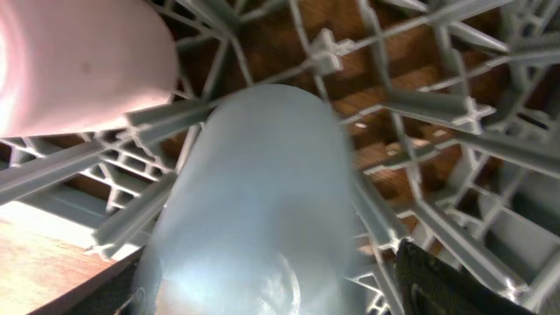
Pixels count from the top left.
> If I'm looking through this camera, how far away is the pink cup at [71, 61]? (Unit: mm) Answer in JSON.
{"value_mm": 94}
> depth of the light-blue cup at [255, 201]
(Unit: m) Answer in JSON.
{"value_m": 0.082}
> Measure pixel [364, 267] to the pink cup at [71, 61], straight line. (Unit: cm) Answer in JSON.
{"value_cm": 20.7}
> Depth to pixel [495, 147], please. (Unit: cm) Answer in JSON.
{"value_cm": 14.2}
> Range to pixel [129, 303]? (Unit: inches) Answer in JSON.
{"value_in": 3.0}
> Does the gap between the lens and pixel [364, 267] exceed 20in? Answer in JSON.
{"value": false}
